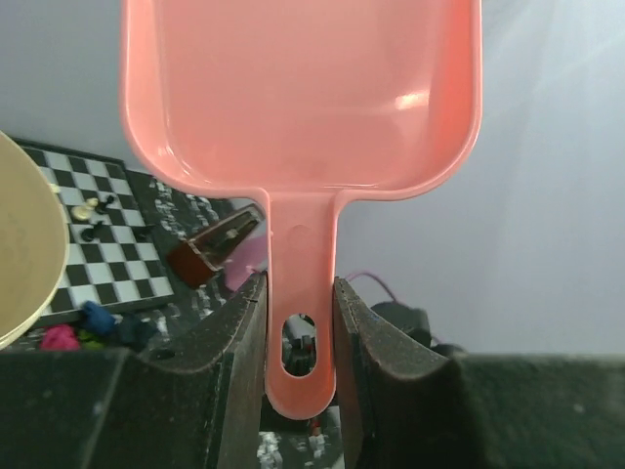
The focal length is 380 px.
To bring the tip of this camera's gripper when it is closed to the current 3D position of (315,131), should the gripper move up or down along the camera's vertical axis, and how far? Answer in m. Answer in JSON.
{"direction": "up", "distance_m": 0.063}

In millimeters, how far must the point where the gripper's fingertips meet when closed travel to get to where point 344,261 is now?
810

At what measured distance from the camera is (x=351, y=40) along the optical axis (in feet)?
0.514

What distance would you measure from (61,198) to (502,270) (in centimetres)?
81.2

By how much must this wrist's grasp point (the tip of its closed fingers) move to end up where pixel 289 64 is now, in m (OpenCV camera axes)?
(-0.005, -0.089, 0.008)

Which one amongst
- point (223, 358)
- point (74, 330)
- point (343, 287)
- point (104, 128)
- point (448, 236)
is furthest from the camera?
point (448, 236)

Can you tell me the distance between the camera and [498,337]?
77.3 centimetres

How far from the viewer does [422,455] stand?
45mm

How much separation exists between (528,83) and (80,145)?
33.56 inches

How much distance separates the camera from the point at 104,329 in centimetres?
53.3

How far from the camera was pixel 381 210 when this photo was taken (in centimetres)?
90.9

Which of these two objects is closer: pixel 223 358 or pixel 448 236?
pixel 223 358

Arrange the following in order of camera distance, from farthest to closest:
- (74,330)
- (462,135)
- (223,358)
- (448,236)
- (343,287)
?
1. (448,236)
2. (74,330)
3. (462,135)
4. (343,287)
5. (223,358)

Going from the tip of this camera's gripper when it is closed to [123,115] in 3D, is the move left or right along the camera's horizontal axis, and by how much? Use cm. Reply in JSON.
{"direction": "left", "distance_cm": 6.6}

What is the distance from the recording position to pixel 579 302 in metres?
0.702

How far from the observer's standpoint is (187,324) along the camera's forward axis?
707 mm

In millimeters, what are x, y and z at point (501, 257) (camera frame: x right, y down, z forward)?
(395, 40, 765)

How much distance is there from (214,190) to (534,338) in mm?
802

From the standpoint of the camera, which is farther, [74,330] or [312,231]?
[74,330]

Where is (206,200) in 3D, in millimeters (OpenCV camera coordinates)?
(-252, -94, 975)

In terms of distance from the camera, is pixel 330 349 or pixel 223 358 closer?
pixel 223 358

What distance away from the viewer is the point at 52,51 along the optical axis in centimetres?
51.7

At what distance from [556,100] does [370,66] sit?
734 millimetres

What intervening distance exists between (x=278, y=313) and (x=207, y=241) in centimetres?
62.5

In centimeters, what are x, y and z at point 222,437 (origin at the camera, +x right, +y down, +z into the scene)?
(-1.4, 3.4, 6.4)

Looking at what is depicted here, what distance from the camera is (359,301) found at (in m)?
0.112

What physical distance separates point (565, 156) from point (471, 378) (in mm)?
838
